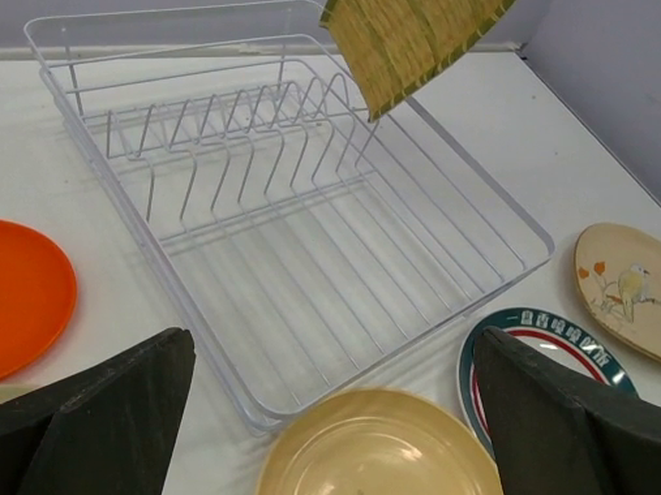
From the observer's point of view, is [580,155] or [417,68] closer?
[417,68]

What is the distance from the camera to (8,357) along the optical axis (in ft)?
1.234

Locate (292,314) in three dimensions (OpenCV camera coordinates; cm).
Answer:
(-3.4, 6.1, 46.2)

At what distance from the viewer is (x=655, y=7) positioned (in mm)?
755

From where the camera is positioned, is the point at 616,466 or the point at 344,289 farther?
the point at 344,289

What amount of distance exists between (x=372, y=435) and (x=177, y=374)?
297 mm

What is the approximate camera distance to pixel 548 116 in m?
0.808

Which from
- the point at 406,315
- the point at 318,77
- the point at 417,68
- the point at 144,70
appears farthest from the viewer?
the point at 318,77

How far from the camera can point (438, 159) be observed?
0.662 m

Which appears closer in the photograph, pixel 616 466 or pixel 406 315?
pixel 616 466

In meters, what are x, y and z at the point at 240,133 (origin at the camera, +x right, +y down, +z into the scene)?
(-0.102, -0.130, 0.596)

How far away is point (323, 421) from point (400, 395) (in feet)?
0.218

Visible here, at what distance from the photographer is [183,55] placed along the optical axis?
2.174 feet

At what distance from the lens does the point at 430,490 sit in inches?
15.20

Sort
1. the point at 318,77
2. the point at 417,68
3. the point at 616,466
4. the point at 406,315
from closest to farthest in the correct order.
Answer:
the point at 616,466, the point at 417,68, the point at 406,315, the point at 318,77

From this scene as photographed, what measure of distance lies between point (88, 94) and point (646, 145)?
2.630 ft

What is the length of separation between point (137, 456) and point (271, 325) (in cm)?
33.9

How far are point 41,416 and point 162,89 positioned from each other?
1.931 ft

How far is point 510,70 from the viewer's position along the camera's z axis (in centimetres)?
86.9

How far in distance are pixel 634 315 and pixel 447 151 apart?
304 millimetres

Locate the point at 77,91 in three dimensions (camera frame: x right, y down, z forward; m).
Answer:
(-0.259, -0.159, 0.541)

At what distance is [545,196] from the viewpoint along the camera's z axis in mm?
672

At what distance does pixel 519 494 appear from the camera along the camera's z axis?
108mm
